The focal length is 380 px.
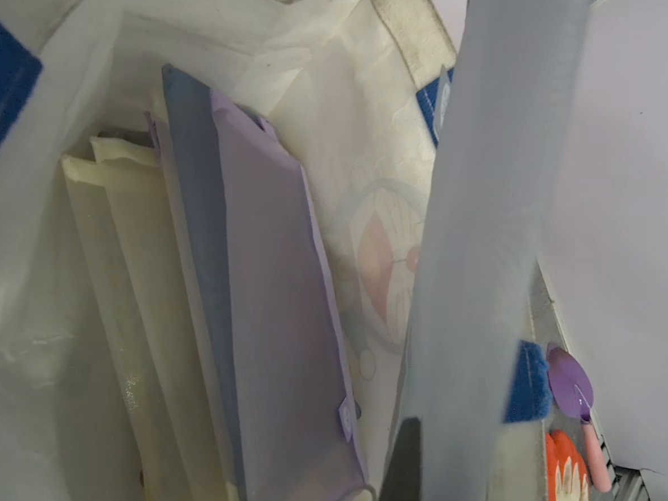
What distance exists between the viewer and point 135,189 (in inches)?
9.14

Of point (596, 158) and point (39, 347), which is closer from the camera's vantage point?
point (39, 347)

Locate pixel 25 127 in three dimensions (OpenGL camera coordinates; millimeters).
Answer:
(-94, 37, -141)

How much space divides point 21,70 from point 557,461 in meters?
0.60

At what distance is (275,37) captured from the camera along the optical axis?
0.20 m

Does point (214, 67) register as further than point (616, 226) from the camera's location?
No

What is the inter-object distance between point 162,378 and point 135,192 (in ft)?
0.31

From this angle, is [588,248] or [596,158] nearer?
[596,158]

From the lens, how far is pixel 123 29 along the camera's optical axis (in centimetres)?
18.6

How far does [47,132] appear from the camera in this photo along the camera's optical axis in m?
0.15

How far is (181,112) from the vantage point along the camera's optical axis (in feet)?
0.72

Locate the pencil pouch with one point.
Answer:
[504, 184]

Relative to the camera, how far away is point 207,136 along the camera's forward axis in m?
0.22

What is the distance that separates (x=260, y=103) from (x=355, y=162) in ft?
0.26

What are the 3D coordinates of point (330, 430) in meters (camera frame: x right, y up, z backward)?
(0.001, -0.105, -0.252)

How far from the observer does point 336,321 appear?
289 mm

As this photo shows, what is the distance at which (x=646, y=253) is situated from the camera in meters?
0.47

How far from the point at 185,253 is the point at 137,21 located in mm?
101
